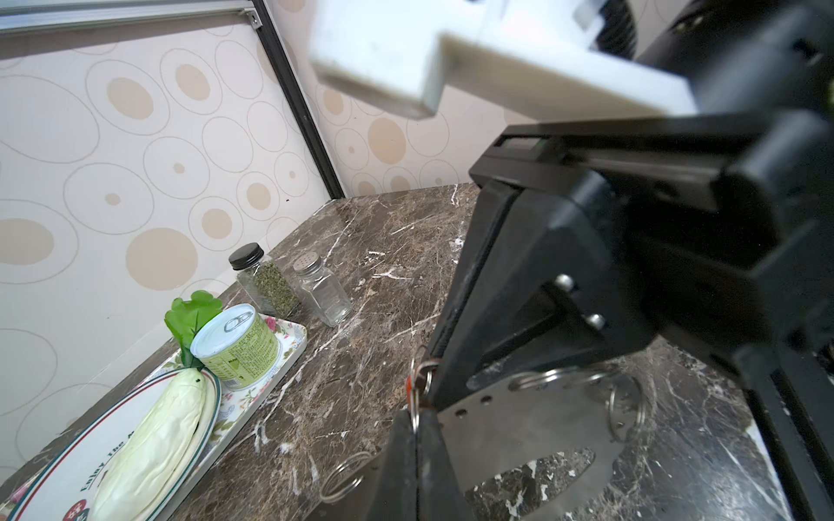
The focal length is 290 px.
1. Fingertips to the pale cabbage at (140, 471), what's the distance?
I'd put it at 12.0 inches.
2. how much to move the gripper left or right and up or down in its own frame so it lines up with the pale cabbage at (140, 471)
You'd move 9.1 inches left and 6.9 inches down.
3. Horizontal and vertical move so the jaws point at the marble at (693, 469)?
It needs 6.9 inches right and 4.0 inches down.
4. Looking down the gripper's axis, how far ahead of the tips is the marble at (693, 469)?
That'd be 1.7 inches.
